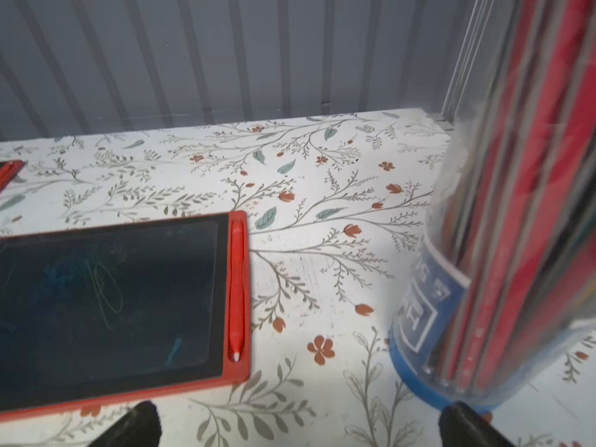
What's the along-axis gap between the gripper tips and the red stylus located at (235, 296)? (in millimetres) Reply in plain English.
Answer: It's 101 mm.
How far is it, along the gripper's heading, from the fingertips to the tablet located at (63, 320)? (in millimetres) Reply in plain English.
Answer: 85 mm from the fingertips.
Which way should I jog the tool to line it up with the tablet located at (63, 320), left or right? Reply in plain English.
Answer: That's left.
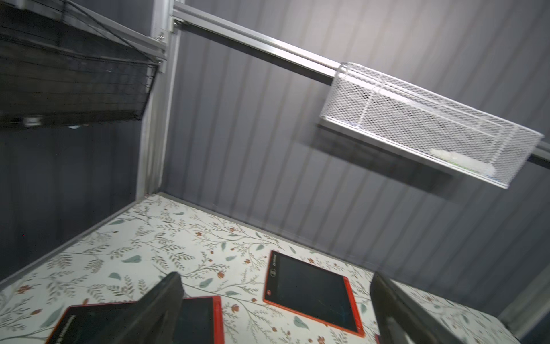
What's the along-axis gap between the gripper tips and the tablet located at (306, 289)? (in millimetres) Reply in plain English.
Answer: It's 223 mm.
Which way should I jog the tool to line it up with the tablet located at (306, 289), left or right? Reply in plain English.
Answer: That's right.
